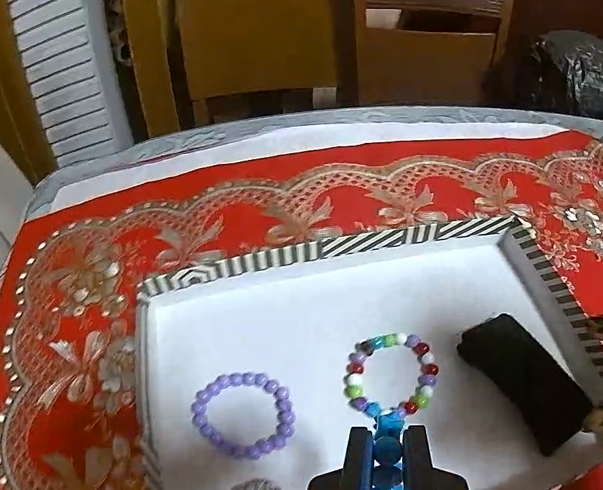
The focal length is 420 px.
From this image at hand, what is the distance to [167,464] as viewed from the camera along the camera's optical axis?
0.803 ft

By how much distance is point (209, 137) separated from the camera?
528 millimetres

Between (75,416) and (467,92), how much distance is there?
38.98 inches

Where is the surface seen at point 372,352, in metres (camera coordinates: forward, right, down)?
(0.294, 0.051, 0.078)

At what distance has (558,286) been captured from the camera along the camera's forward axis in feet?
0.97

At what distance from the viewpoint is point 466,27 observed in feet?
2.81

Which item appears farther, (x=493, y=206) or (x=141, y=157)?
(x=141, y=157)

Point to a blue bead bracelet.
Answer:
(388, 488)

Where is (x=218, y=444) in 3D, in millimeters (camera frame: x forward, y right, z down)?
(254, -61, 129)

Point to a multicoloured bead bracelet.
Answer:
(391, 377)

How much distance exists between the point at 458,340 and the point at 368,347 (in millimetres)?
72

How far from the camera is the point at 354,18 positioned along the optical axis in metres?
0.77

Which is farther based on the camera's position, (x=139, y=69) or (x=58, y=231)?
(x=139, y=69)

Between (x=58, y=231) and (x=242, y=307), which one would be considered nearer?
(x=242, y=307)

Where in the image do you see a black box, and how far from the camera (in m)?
[523,389], 0.245 m

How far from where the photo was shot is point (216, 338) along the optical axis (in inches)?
12.31

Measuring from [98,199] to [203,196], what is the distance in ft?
0.46

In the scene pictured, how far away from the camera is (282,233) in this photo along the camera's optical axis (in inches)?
15.48

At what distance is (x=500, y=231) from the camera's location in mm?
355

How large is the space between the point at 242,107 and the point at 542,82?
2.221 ft

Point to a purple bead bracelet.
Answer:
(243, 416)
